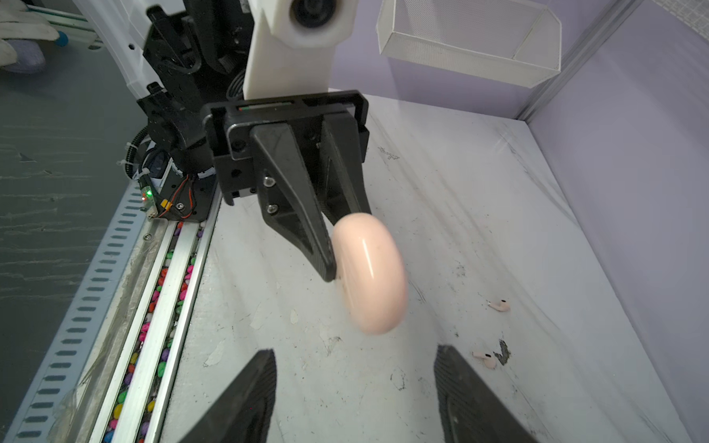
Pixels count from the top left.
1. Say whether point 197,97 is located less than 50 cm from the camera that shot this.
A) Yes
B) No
A
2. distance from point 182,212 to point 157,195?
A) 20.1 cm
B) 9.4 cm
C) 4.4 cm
C
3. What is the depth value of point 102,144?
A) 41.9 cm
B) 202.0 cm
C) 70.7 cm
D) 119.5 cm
A
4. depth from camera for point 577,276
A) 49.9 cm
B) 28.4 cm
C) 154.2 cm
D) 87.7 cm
A
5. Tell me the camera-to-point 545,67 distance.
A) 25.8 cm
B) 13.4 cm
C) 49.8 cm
C
